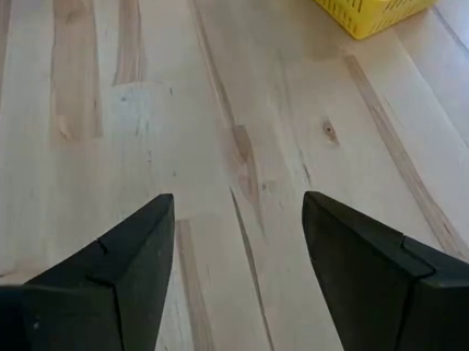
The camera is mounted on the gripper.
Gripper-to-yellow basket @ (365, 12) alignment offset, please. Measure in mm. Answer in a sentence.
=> Go 115 millimetres right and 60 millimetres up.
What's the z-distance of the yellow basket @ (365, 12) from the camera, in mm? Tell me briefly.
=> Somewhere near 291 millimetres.
